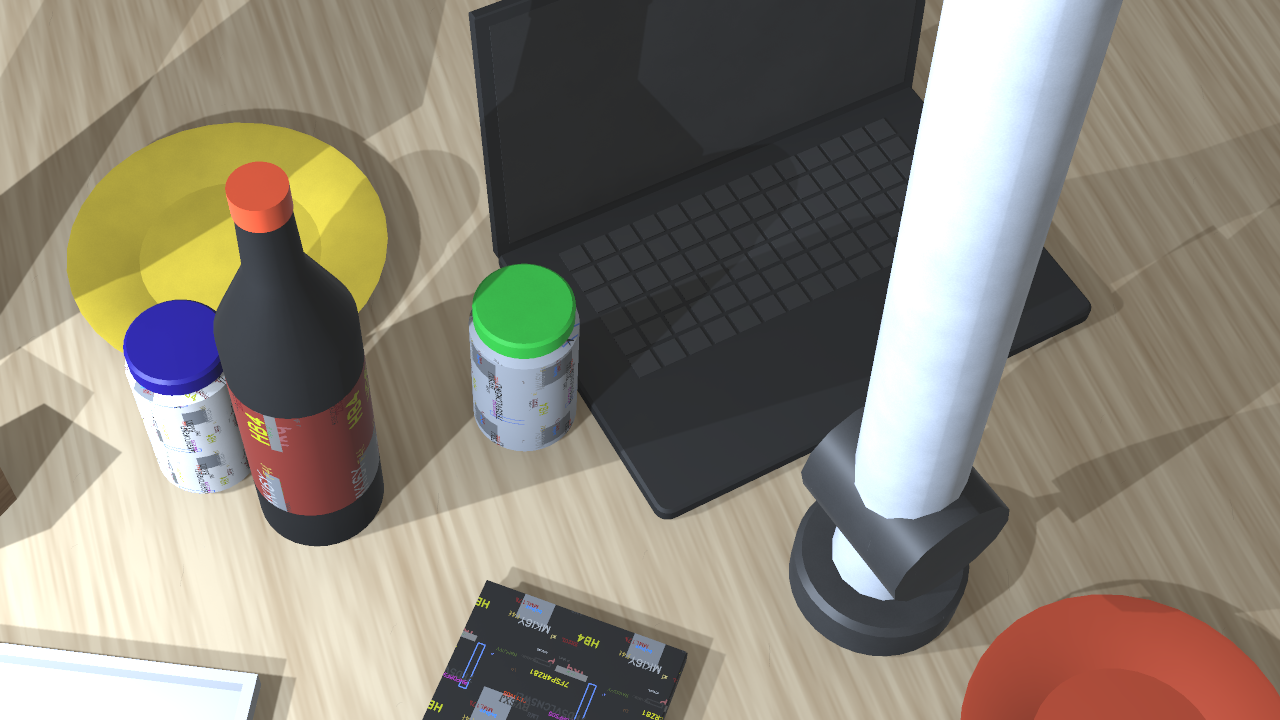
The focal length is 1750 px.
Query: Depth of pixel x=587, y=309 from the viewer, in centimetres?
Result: ~115.1 cm
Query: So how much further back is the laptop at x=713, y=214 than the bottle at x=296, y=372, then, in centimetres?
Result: ~29.5 cm
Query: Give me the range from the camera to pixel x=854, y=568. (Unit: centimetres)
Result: ~100.8 cm
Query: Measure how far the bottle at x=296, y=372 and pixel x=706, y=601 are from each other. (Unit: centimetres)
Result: ~29.9 cm
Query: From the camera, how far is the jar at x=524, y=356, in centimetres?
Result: ~101.0 cm
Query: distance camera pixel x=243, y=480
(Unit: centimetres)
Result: ~108.3 cm
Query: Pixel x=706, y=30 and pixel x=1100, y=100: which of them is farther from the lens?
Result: pixel x=1100, y=100
